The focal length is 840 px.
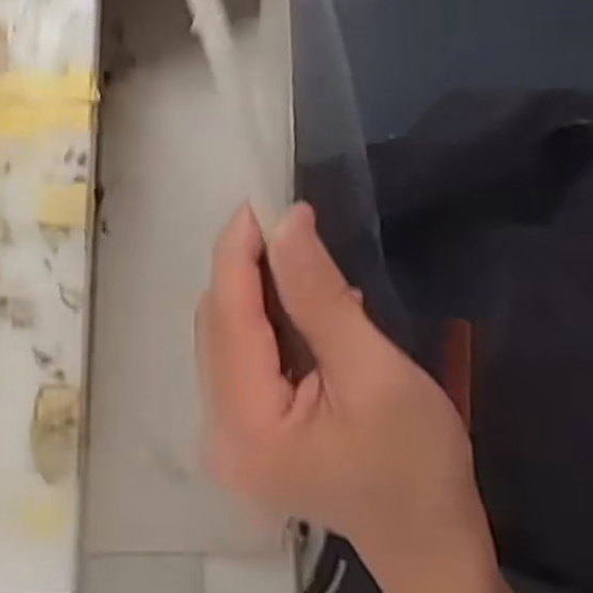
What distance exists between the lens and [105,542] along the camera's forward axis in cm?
41.5

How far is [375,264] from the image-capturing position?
560 mm

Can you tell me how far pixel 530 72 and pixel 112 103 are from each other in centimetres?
63.5

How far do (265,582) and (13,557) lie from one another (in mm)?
128

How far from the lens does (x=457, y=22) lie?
91.6cm

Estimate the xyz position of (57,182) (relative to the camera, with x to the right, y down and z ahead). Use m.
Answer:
(-0.110, -0.052, 0.372)

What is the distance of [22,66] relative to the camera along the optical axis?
0.373 metres

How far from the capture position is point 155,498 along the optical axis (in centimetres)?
42.5

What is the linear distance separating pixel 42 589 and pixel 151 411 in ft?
0.349

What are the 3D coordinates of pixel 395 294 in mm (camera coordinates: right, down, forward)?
(59, -2, 552)

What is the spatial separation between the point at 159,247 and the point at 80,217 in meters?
0.072

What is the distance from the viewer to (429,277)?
0.550 m

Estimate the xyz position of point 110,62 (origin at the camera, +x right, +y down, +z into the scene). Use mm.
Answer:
(-101, -128, 441)

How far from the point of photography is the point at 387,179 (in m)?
0.568

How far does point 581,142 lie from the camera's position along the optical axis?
541 millimetres

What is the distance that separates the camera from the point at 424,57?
0.933m
